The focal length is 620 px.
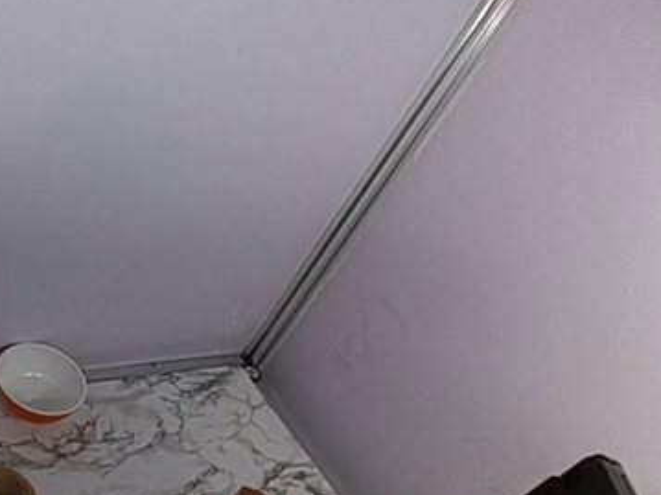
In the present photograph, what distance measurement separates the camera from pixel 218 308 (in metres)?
0.944

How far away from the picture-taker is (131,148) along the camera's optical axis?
644mm

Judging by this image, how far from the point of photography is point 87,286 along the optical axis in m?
0.731

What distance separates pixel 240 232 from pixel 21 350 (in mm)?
337

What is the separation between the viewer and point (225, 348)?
1042 millimetres

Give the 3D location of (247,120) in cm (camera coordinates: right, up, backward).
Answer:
(-9.7, 15.2, -73.0)

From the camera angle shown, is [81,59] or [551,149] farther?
[551,149]

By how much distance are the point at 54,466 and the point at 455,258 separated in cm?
60.6

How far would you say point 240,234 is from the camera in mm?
863

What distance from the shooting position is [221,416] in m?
0.898

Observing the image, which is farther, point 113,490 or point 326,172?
point 326,172

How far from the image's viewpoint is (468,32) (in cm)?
85.8

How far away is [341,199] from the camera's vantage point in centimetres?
96.1

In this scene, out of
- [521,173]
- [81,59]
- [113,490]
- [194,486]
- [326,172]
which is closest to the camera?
[81,59]

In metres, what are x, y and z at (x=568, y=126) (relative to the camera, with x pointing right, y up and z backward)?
(0.319, 0.165, -0.787)

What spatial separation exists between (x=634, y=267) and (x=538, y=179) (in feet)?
0.579

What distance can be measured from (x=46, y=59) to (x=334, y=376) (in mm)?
678

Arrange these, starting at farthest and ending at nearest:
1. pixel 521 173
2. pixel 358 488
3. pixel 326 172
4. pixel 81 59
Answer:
pixel 358 488
pixel 326 172
pixel 521 173
pixel 81 59

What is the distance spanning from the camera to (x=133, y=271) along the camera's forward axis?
2.523 ft

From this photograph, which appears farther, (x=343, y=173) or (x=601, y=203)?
(x=343, y=173)

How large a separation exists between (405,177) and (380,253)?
0.404 ft

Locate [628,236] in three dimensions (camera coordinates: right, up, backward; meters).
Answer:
(0.379, 0.019, -0.732)

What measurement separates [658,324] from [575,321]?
0.112m
